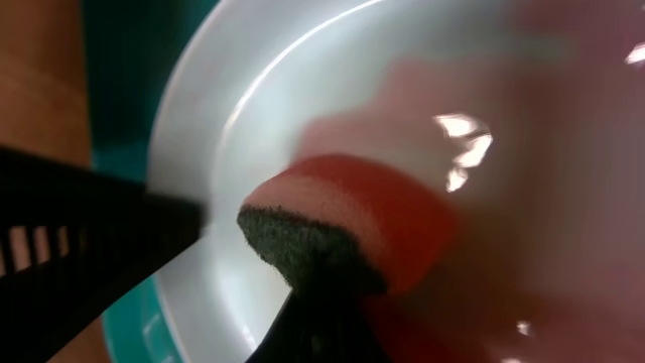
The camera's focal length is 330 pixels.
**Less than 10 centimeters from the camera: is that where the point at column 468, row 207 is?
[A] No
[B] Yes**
B

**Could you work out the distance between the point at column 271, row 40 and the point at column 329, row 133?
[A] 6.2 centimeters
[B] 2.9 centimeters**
B

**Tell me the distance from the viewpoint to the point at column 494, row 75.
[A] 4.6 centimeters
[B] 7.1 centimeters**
B

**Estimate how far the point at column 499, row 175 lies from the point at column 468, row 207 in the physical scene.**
1.0 centimeters

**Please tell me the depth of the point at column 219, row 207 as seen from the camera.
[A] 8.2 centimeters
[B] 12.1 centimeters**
B

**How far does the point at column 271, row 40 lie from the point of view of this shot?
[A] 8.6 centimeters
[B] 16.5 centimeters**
A

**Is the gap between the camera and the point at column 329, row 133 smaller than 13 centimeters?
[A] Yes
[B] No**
A

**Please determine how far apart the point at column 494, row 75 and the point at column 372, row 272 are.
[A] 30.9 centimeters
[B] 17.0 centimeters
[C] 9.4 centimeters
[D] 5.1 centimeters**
D

